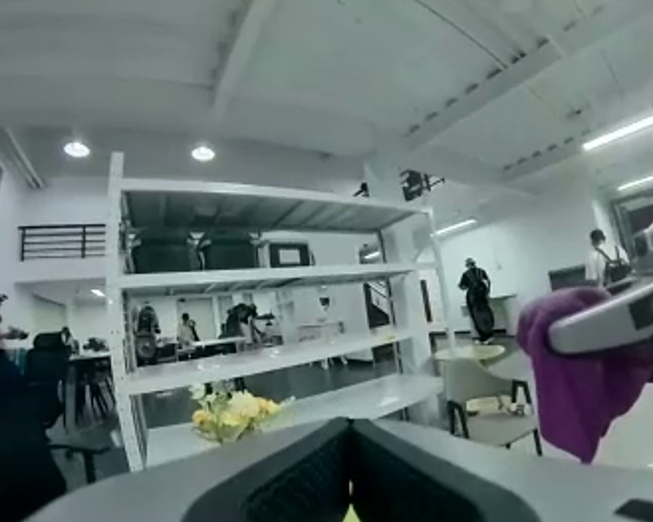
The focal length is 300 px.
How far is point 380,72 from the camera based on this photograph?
2109 millimetres

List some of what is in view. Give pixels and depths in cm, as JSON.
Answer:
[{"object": "cloth", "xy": [582, 366], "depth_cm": 16.2}]

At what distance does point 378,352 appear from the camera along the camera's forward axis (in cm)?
464.1

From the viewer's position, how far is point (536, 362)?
19.4 cm

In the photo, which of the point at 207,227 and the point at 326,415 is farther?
the point at 207,227

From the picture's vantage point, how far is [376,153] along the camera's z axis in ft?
9.245

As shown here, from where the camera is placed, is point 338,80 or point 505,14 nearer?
point 505,14

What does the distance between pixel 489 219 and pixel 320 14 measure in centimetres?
515.3

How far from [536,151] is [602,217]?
84.99 inches

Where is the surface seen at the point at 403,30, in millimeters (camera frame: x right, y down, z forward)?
(503, -1562, 1710)

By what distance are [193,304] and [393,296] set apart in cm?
607.8

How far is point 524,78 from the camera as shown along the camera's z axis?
192.4 cm

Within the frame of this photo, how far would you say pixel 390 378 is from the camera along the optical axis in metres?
2.332

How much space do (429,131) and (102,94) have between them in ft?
9.312

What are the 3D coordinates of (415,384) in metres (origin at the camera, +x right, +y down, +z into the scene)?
(0.654, 0.907, 2.040)

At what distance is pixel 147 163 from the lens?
17.874 feet

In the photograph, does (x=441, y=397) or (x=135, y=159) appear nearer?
(x=441, y=397)

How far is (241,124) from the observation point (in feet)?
7.159
